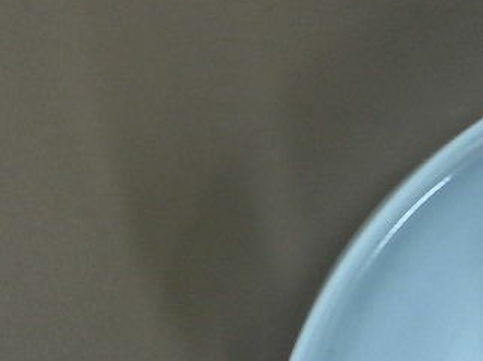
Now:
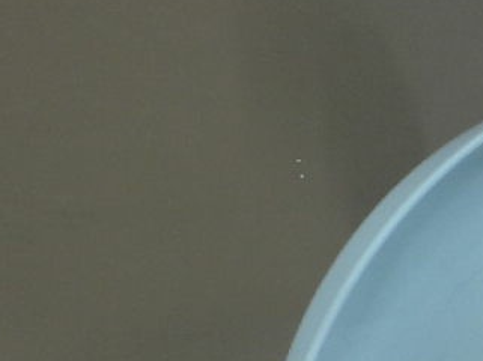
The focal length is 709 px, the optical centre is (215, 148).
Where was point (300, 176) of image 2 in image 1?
out of view
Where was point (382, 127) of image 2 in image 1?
out of view
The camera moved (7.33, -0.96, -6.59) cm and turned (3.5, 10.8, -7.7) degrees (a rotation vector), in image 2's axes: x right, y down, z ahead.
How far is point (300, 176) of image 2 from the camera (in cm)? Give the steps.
Same point in image 1: out of view, so can't triangulate
Estimated depth ≈ 26.2 cm
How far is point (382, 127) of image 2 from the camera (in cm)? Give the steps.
Same point in image 1: out of view, so can't triangulate
Estimated depth ≈ 27.0 cm
